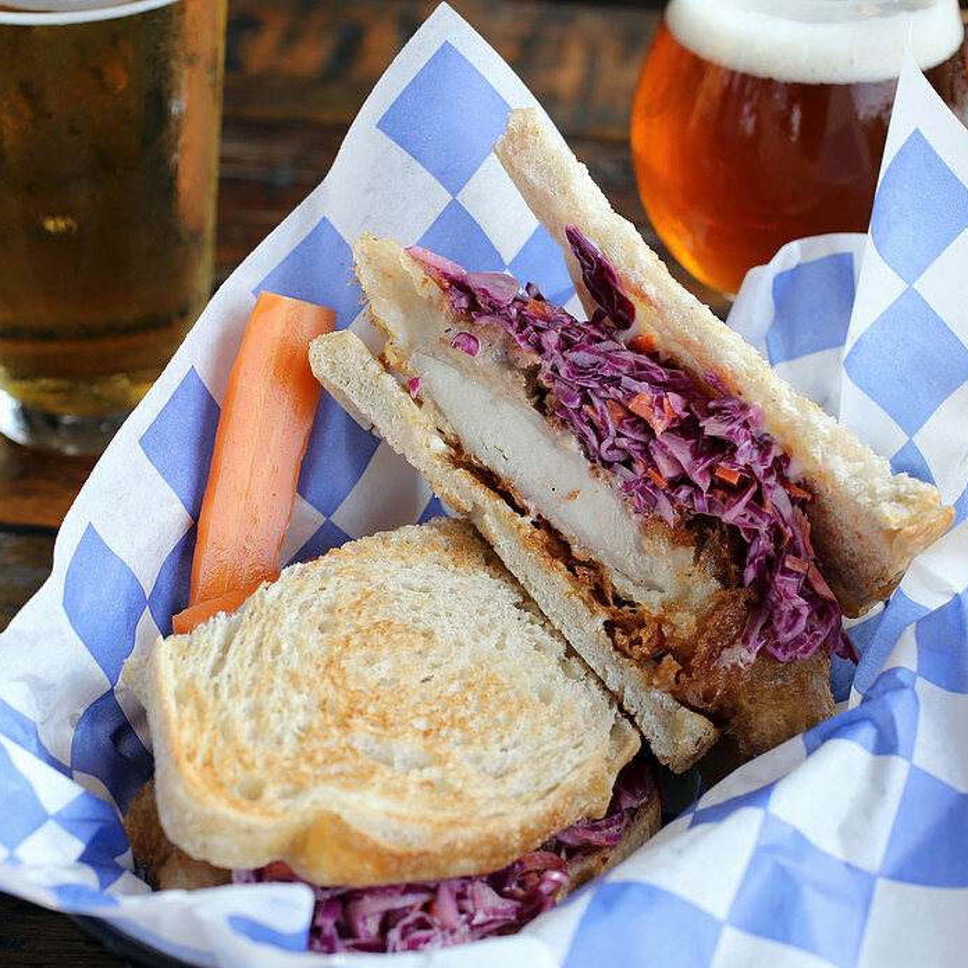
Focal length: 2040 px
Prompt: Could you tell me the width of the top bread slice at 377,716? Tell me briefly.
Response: Probably around 83 millimeters.

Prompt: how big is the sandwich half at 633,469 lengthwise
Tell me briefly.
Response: About 128 millimeters, I think.

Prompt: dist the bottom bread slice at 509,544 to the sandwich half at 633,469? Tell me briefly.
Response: About 31 millimeters apart.

